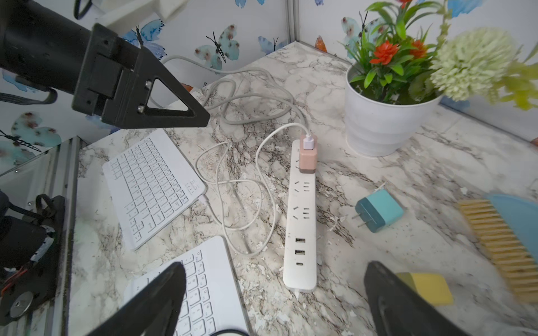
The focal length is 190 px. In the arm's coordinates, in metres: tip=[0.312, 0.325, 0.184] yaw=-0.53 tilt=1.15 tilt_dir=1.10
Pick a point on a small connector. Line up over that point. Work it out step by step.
Small connector: pixel (204, 199)
Spot straight below the gripper: (291, 307)
Gap right in the picture ≈ -0.144 m
Gap up in the picture ≈ 0.146 m
Picture right, in the arm's axes = (cos(yaw), sin(yaw)) = (cos(-0.53), sin(-0.53)) = (0.863, -0.506)
Picture up, in the arm's axes = (-sin(yaw), cos(yaw)) = (0.506, 0.863)
Move = gap right * picture right + gap up * picture up = -0.144 * (0.863, -0.506) + 0.146 * (0.506, 0.863) = (-0.050, 0.199) m
Goal = tip + move = (0.312, 0.325) + (-0.050, 0.199) = (0.262, 0.524) m
Length of the move = sqrt((-0.050)^2 + 0.199^2) = 0.205 m
Already lined up (within 0.02 m)? 0.205 >= 0.02, so no
